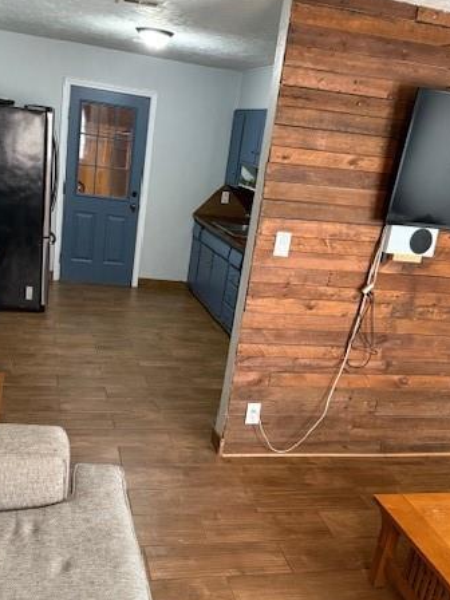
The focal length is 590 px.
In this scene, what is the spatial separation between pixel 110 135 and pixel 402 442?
4.08 meters

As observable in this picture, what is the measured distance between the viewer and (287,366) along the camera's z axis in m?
3.06

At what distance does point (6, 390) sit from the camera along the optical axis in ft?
11.4

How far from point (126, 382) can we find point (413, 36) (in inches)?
99.9

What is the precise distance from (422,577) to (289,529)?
64 centimetres

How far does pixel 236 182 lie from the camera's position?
233 inches

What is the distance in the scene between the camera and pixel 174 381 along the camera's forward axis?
4002 mm

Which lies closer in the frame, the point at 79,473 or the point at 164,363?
the point at 79,473

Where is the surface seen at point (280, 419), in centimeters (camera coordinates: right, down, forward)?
(30, 65, 315)

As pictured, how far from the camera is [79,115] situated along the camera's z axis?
223 inches

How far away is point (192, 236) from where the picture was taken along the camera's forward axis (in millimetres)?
6341

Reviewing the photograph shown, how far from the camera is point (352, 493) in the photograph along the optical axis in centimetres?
293

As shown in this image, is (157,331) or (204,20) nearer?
(204,20)

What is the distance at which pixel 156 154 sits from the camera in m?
6.02

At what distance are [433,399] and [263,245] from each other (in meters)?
1.41

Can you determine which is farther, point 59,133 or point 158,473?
point 59,133

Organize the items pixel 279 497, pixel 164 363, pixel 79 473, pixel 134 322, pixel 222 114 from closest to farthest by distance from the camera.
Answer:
1. pixel 79 473
2. pixel 279 497
3. pixel 164 363
4. pixel 134 322
5. pixel 222 114

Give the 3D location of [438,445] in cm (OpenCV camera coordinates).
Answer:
(126, 86, 347)

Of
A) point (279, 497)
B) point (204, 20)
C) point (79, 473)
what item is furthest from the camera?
point (204, 20)

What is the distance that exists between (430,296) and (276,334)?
0.86 m

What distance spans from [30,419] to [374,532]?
1871 millimetres

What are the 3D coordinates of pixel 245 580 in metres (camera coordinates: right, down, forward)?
(0.08, 1.08, 2.20)

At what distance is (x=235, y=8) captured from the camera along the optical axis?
311cm
